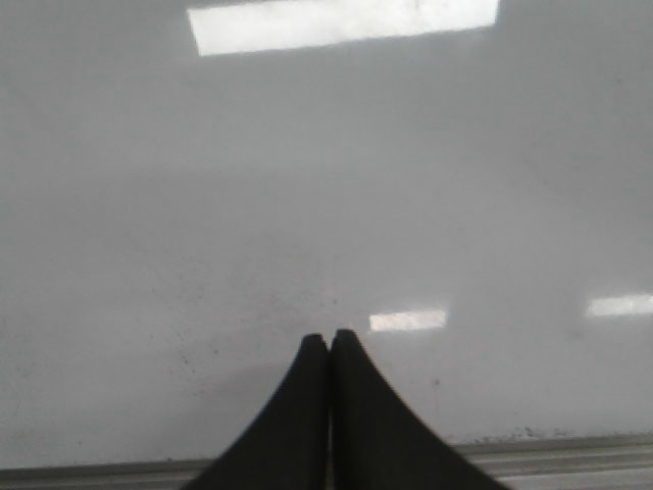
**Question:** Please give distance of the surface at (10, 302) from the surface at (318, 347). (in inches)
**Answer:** 4 inches

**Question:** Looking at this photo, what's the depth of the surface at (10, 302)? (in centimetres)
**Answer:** 14 centimetres

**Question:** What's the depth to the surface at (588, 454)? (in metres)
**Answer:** 0.13 metres

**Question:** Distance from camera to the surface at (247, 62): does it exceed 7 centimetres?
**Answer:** yes

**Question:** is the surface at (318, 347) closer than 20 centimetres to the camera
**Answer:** yes

